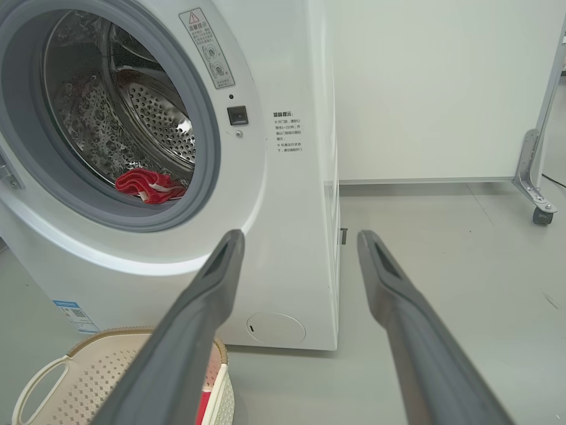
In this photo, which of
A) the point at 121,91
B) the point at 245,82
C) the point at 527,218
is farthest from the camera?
the point at 527,218

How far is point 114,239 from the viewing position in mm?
460

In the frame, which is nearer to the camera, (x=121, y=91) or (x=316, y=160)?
(x=316, y=160)

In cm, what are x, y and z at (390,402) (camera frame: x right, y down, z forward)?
(17.0, 30.0, 45.2)

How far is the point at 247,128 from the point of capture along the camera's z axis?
0.326 m

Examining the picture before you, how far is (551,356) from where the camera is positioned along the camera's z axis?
18.73 inches

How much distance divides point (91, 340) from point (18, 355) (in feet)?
1.125

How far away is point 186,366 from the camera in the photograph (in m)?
0.059

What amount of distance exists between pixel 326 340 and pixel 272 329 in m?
0.093

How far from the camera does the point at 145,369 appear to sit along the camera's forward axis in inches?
2.25

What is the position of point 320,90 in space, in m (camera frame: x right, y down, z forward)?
(0.039, -0.127, 0.300)

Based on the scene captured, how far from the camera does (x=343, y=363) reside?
0.514m

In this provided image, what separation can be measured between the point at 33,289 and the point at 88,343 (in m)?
0.528

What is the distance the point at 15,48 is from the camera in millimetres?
329

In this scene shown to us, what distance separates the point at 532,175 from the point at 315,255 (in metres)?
0.832

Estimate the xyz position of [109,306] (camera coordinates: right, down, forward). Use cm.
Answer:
(-31.8, 17.2, 53.2)

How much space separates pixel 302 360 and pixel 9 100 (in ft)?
1.934

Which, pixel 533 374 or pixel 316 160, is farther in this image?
pixel 533 374

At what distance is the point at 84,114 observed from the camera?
0.603 meters

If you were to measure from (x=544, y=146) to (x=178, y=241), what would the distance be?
98.3cm

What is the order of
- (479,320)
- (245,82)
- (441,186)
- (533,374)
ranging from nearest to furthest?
(245,82), (533,374), (479,320), (441,186)

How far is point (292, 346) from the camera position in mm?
515
